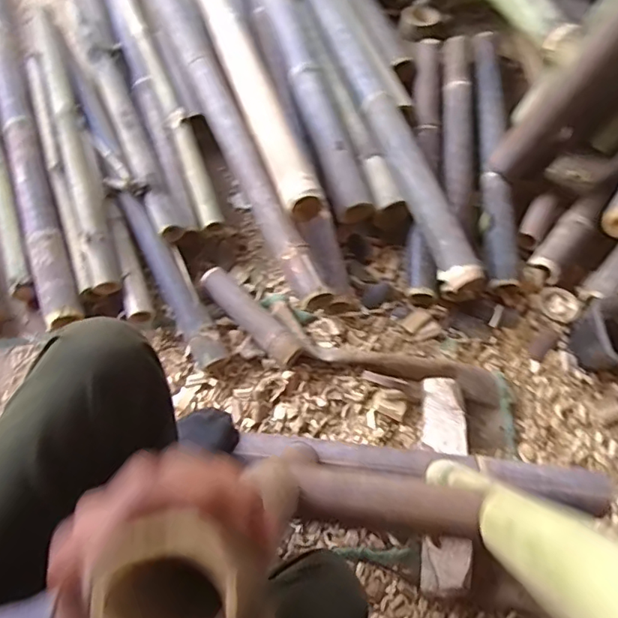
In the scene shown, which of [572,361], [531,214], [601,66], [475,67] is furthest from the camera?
[475,67]

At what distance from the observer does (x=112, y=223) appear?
989 millimetres

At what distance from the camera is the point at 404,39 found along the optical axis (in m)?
1.265

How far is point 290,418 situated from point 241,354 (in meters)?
0.142

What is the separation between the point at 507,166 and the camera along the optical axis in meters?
1.061

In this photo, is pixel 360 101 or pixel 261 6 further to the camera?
pixel 261 6

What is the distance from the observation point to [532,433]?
36.52 inches

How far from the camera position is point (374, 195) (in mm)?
1025

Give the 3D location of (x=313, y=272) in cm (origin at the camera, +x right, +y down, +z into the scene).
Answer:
(0.5, -5.7, 85.4)

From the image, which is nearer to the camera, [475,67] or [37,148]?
[37,148]

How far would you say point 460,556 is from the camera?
796 mm

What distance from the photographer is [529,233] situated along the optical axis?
3.441 feet

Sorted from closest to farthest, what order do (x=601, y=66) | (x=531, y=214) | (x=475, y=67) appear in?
(x=601, y=66) < (x=531, y=214) < (x=475, y=67)

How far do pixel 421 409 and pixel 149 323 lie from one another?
0.495 m

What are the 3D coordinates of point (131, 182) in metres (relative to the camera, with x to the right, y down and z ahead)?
(-0.328, -0.232, 0.974)

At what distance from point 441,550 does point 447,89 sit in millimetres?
933

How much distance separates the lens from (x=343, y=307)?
39.19 inches

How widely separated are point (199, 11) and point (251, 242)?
54.4cm

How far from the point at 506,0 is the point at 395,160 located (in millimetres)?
323

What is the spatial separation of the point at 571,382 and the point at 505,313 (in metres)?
0.163

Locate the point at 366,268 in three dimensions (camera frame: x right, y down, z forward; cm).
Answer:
(10.9, -7.6, 104.0)

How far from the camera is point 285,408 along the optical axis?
2.998 ft

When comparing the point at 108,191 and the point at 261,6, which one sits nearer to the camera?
the point at 108,191
